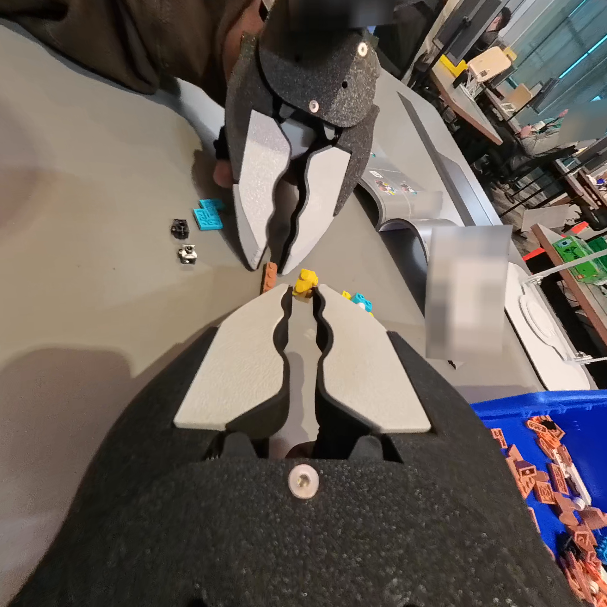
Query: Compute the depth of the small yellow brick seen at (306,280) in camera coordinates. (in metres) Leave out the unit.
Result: 0.139
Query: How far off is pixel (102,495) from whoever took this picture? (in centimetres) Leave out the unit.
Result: 5.0
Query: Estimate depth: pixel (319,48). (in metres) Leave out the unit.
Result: 0.141
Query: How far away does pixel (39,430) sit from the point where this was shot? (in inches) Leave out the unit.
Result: 4.1
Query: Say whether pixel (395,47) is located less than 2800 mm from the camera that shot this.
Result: yes
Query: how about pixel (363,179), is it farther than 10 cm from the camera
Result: yes
